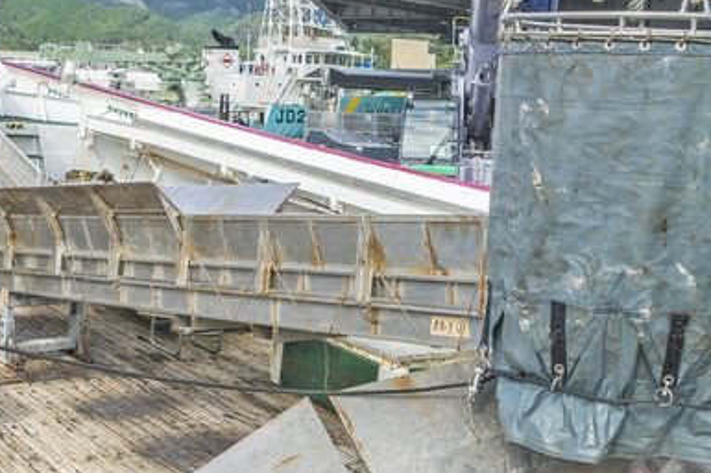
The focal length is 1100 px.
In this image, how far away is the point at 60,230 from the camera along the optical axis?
33.1ft

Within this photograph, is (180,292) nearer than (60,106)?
Yes

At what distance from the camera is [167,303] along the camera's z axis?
9385mm

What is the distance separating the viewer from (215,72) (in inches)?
2029

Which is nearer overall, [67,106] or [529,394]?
[529,394]

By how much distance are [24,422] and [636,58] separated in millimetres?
7234

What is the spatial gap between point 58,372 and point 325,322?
4013 millimetres

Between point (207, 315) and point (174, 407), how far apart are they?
5.78 ft

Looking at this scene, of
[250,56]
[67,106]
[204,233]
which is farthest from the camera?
[250,56]

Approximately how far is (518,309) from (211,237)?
472 cm

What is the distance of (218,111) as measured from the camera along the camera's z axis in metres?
44.0

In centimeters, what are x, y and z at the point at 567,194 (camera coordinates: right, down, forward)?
(82, -16, 437)

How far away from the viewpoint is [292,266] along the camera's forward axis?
857 cm

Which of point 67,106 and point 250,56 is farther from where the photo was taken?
point 250,56

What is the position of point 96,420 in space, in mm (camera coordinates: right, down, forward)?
(-2382, 1695, 9944)

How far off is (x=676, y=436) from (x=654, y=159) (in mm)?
1097

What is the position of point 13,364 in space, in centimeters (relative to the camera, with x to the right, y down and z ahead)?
(-357, 134, 1122)

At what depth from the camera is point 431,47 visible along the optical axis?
77.1m

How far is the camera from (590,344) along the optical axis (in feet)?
14.4

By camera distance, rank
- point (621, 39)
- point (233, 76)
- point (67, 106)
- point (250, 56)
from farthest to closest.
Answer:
point (250, 56) > point (233, 76) > point (67, 106) > point (621, 39)

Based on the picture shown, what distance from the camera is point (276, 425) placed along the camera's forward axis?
4.89 metres

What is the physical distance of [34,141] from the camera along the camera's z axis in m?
17.2

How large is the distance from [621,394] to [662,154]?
944 mm
